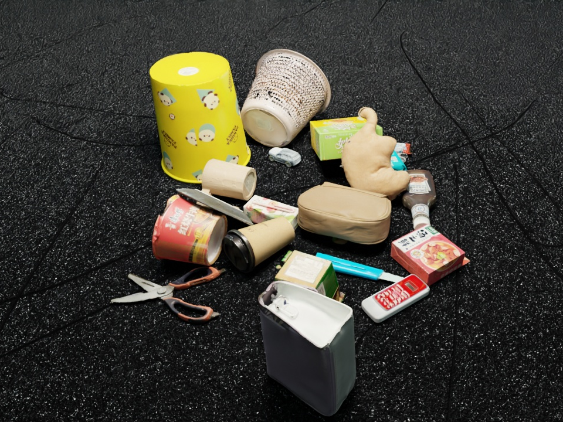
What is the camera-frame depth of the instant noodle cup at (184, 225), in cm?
109.7
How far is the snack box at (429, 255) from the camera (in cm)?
111.4
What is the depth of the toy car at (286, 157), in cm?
140.0
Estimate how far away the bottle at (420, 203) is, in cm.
124.8
